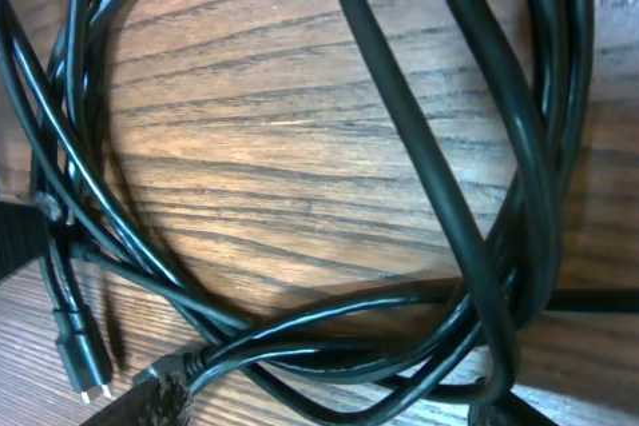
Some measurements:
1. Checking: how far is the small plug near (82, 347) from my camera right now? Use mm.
157
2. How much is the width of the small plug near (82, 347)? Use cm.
1.5
